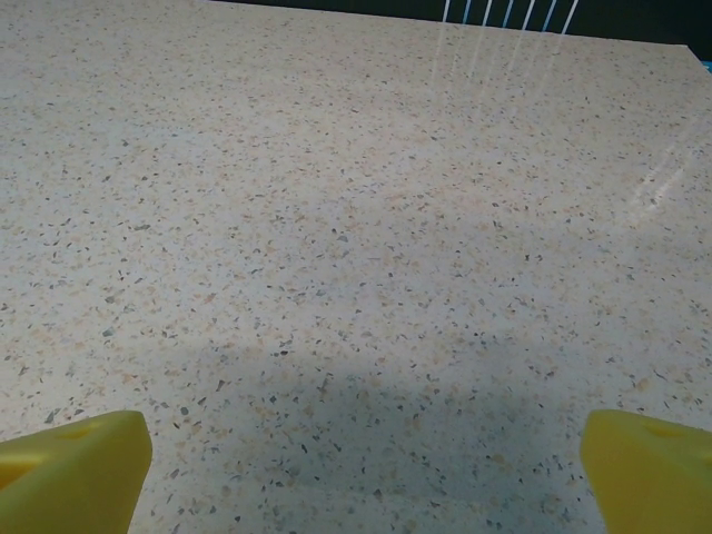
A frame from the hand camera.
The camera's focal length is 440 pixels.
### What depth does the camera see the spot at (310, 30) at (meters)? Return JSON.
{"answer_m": 0.370}

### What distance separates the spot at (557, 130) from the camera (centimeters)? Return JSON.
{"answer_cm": 29.7}

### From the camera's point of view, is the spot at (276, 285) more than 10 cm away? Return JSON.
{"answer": true}

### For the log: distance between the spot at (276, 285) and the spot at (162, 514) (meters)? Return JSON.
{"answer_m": 0.099}

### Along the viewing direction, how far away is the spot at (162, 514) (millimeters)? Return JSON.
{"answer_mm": 142}

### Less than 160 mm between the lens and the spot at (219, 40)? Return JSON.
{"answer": false}

